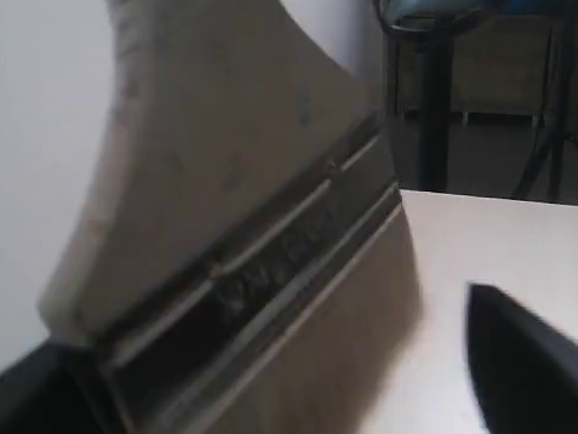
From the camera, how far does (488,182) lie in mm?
3217

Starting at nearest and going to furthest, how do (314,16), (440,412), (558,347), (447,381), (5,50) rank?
(558,347) < (5,50) < (440,412) < (447,381) < (314,16)

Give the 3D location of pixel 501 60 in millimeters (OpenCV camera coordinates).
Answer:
(1410, -1043, 3912)

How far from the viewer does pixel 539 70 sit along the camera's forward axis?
12.542ft

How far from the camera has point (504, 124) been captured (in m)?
4.248

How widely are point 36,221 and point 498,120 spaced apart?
410.4 centimetres

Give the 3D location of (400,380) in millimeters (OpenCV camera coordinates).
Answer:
(94, 136, 516)

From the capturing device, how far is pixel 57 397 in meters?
0.089

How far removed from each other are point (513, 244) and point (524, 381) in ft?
2.328

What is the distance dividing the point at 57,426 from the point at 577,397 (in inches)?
2.81

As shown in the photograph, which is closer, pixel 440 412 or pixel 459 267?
pixel 440 412

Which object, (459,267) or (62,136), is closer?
(62,136)

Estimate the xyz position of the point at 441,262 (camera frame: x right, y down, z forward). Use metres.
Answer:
(0.183, 0.054, 0.720)

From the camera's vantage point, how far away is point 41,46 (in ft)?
1.509

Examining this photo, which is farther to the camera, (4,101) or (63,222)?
(63,222)

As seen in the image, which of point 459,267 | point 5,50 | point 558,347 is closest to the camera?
point 558,347

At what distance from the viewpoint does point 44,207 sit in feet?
1.603

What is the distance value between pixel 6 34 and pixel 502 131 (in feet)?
13.636

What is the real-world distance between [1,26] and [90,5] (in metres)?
0.098

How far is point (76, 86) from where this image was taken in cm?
50.2

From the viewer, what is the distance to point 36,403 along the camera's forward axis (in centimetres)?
8.2

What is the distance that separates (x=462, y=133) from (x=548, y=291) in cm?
375.7

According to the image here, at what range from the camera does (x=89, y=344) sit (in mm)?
77
